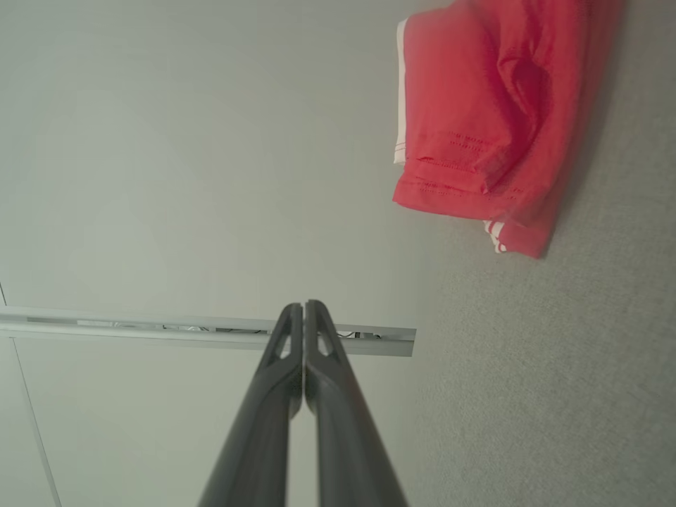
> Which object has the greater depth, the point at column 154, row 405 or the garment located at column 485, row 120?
the point at column 154, row 405
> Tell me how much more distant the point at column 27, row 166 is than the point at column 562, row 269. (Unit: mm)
466 millimetres
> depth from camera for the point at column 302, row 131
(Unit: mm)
699 millimetres
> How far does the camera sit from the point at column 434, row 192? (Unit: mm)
255 millimetres
